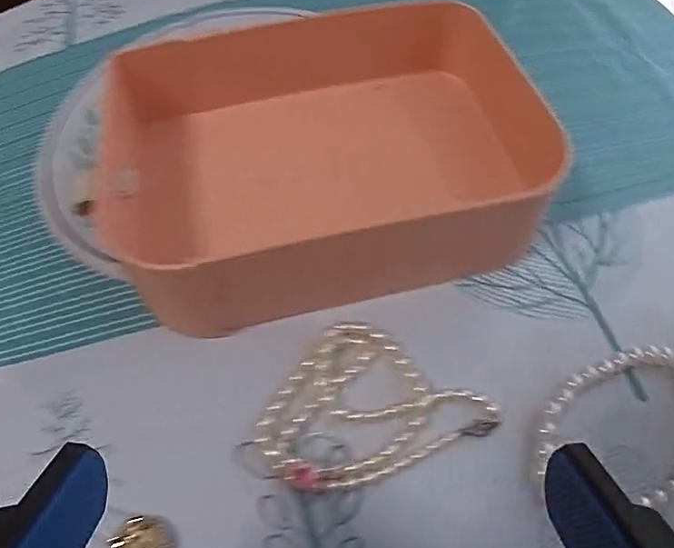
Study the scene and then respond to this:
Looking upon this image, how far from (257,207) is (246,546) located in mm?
143

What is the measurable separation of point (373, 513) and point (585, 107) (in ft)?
0.78

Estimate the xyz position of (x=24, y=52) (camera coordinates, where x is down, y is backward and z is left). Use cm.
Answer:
(-16.3, -33.8, 22.7)

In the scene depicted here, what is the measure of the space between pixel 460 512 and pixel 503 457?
0.083 ft

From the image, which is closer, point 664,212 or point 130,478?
point 130,478

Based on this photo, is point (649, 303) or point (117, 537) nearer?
point (117, 537)

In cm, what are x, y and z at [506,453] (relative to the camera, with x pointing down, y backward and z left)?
(6.4, -18.8, -6.1)

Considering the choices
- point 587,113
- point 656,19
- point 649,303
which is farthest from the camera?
point 656,19

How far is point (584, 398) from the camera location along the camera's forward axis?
196 mm

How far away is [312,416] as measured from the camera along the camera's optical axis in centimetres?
19.8

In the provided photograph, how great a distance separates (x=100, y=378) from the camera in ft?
0.69

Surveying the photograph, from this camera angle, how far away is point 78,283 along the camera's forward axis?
0.763ft

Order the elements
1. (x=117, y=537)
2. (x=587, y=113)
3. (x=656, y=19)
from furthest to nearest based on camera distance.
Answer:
(x=656, y=19), (x=587, y=113), (x=117, y=537)

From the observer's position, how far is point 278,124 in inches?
10.69

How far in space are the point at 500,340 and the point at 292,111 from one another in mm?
153

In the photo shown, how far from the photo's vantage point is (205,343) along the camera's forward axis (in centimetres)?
21.5

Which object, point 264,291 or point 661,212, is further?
point 661,212

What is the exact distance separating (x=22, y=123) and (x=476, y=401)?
298 mm

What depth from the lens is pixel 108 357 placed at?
0.699 ft

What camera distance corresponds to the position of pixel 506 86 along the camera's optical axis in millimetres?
241

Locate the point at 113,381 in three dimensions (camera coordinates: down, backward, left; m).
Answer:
(0.043, -0.208, 0.089)

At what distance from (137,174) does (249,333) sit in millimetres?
90

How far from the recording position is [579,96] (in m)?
0.28
